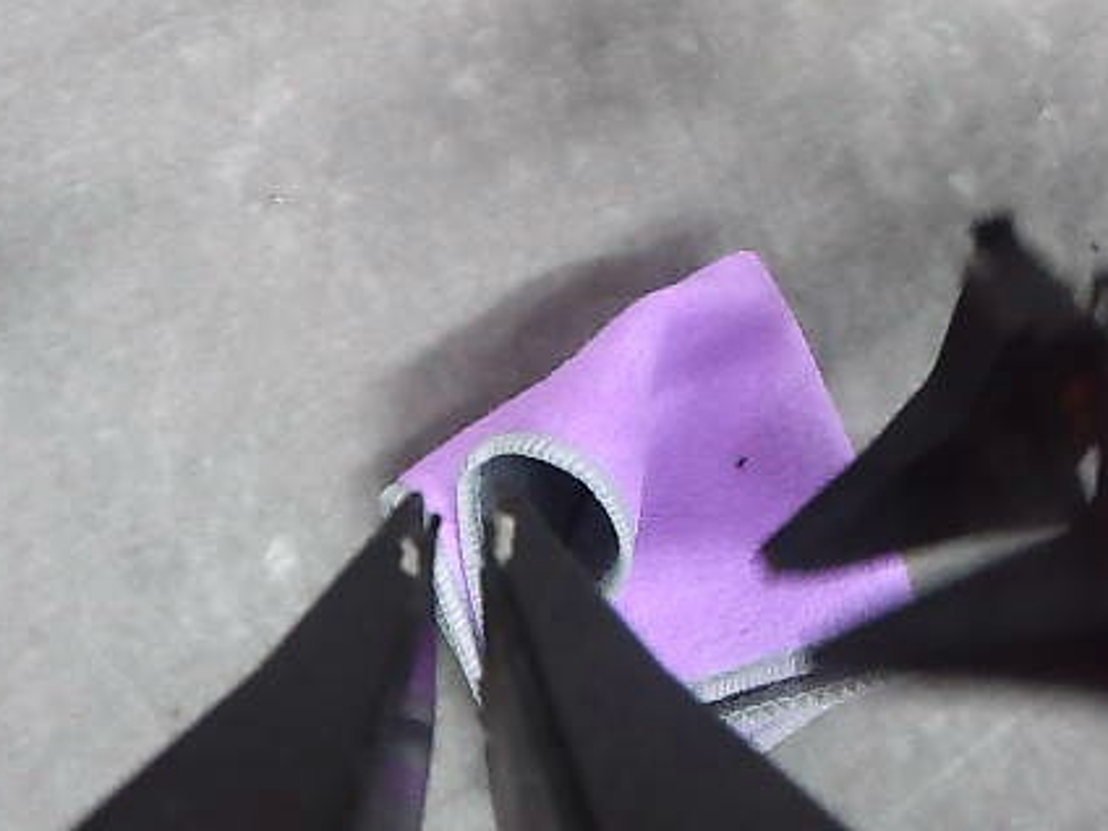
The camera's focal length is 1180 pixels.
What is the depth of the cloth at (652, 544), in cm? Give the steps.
Physical size ≈ 10.0 cm
Edge pixels: (565, 364), (725, 696)
Size in pixels = sqrt((725 - 565)^2 + (696 - 364)^2) = 369 px
Distance = focal length * physical size / size in pixels = 1180 * 10.0 / 369 = 32.0 cm
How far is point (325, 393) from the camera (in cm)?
32.1
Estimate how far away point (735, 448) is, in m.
0.322
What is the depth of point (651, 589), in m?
0.313
